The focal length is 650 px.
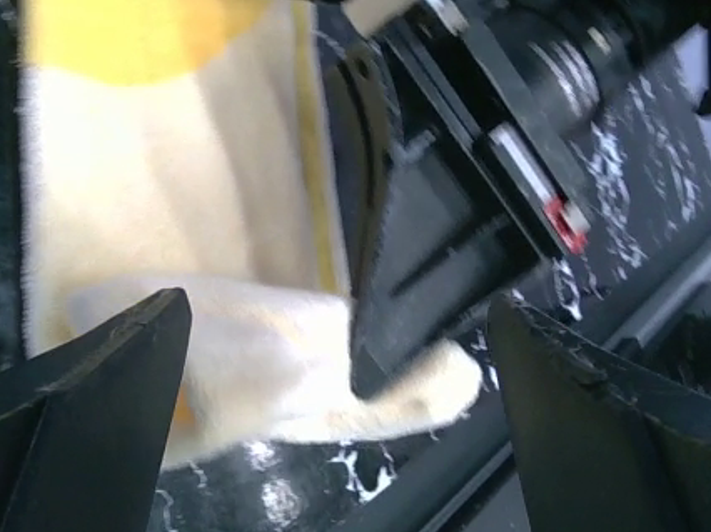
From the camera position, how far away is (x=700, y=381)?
504mm

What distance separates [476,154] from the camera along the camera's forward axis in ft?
0.70

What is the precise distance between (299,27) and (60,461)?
0.25 m

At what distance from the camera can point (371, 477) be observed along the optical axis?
0.945ft

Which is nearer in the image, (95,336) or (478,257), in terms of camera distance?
(95,336)

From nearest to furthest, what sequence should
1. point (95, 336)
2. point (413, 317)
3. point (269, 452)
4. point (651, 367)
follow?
point (95, 336) < point (413, 317) < point (269, 452) < point (651, 367)

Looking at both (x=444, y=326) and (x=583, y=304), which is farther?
(x=583, y=304)

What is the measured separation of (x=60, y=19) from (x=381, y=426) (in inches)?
7.02

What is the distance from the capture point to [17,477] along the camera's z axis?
0.07 m

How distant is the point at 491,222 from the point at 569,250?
0.089 ft

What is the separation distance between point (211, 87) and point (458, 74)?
0.325 ft

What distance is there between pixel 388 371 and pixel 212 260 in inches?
2.96

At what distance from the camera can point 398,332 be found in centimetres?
22.5

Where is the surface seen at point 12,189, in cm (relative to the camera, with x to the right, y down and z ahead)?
(-10.9, -2.4, 20.2)

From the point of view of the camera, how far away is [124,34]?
22.9 cm

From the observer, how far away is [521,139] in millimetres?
212

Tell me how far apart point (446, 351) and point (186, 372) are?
91 mm

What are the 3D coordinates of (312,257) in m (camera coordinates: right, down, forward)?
(-0.018, -0.004, 0.271)

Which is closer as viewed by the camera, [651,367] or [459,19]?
[459,19]

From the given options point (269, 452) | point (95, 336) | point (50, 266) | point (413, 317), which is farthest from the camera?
point (269, 452)

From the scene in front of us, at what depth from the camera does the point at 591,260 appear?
0.47 m

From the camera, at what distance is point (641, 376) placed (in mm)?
99

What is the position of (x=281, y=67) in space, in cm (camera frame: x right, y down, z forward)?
(-3.2, -8.7, 28.0)
